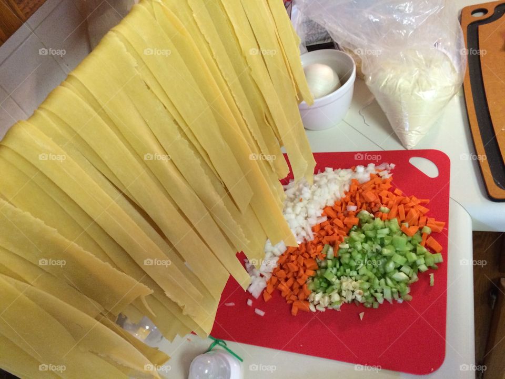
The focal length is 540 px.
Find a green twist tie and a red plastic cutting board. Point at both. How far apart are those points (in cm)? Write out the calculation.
Green twist tie: pixel (222, 346), depth ≈ 64.4 cm
Red plastic cutting board: pixel (344, 327), depth ≈ 62.1 cm
Difference in the image plane ≈ 14.4 cm
Depth difference = 64.4 - 62.1 = 2.3 cm
Total distance = √(difference in the image plane² + depth difference²) = √(14.4² + 2.3²) = 14.6 cm
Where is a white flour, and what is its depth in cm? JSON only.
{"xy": [413, 90], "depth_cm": 69.0}
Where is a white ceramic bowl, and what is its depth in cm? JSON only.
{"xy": [333, 100], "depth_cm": 71.4}
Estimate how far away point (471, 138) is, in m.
0.697
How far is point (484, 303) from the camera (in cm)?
78.2
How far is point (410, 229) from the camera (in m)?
0.641
